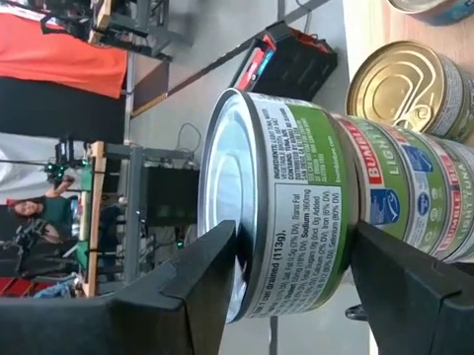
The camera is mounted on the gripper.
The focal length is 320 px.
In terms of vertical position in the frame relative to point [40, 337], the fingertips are further up.
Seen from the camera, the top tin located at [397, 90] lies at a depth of 9.5 in.
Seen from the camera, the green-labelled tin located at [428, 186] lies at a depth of 5.5 in.
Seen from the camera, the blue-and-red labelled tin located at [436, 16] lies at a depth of 10.3 in.
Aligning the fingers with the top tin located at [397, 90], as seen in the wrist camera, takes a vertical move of 1.5 in up.
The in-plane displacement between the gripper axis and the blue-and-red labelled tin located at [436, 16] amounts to 5.1 in to the right and 3.7 in up.
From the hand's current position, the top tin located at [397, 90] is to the right.
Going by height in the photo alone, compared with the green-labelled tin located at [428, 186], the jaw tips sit lower.
